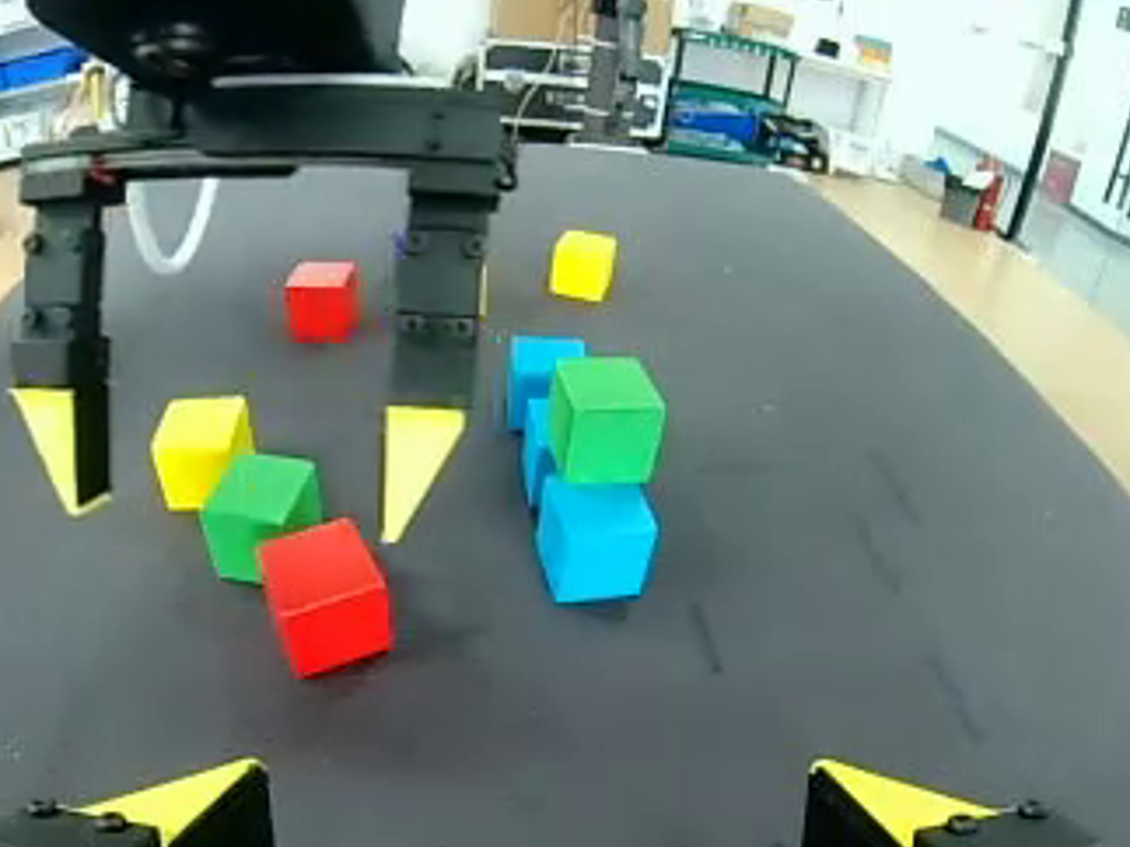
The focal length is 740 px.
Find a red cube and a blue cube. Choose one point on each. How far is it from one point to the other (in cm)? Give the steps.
Red cube: at (320, 572), depth ≈ 19.6 cm
Blue cube: at (592, 537), depth ≈ 22.3 cm
Gap in the image plane ≈ 7.6 cm
Depth gap = 22.3 - 19.6 = 2.7 cm
Total distance = √(gap in the image plane² + depth gap²) = √(7.6² + 2.7²) = 8.1 cm
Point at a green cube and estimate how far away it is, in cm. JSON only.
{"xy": [606, 414], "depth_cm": 21.9}
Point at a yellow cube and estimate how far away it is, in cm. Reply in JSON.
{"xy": [204, 432], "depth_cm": 23.7}
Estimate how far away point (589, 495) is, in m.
0.230
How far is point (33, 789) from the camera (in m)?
0.157
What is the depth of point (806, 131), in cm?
378.1
